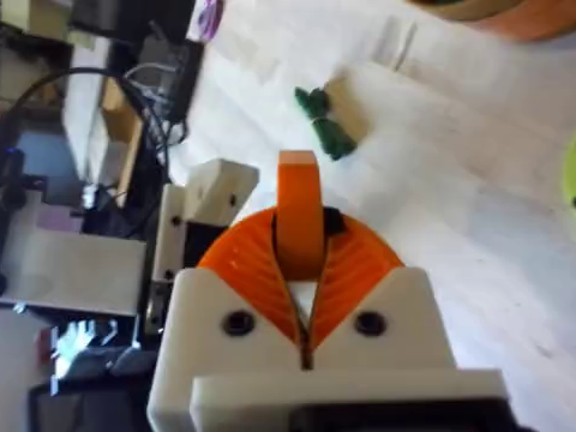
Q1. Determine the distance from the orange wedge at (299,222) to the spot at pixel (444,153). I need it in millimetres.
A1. approx. 218 mm

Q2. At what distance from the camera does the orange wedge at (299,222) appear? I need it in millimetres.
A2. approx. 182 mm

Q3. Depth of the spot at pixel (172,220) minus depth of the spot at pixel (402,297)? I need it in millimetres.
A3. approx. 182 mm

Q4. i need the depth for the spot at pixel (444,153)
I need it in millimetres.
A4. approx. 354 mm

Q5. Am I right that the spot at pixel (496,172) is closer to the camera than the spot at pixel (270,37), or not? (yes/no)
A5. yes

